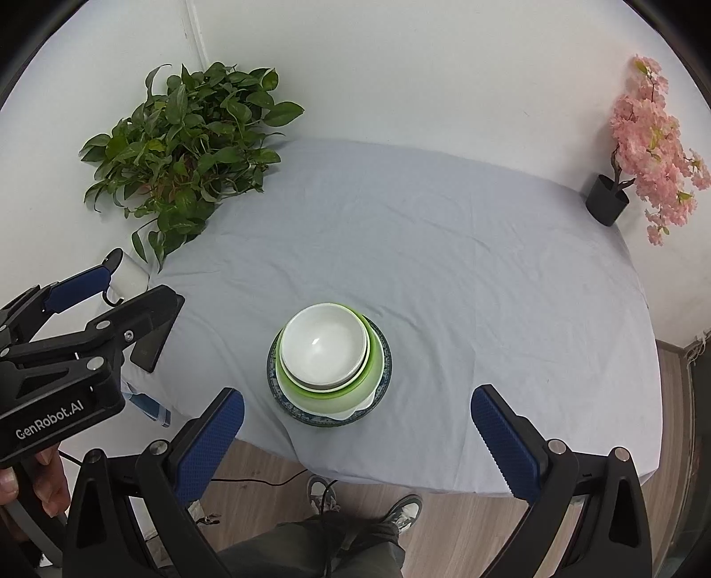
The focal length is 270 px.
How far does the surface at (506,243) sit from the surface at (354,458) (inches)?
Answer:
17.9 in
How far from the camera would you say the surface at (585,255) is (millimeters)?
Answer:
438 mm
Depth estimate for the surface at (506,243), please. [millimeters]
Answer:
459 mm
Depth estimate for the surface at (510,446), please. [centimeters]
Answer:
7.3 cm
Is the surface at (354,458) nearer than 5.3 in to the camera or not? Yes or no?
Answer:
No
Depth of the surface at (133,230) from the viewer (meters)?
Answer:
0.498 m
